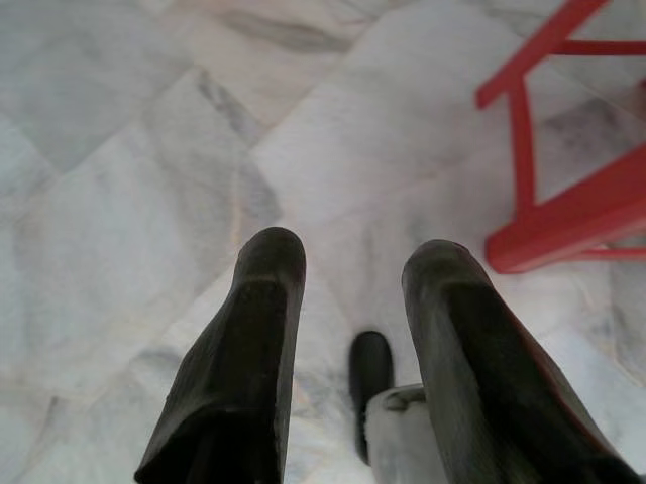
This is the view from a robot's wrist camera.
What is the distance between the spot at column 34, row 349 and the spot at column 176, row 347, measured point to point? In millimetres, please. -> 233
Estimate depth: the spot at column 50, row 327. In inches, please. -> 26.2
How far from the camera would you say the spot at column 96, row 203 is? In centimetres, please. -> 70.3
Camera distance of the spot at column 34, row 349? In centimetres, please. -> 65.9
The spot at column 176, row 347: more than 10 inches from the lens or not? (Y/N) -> Y
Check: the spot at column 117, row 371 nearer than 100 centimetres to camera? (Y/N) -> Y
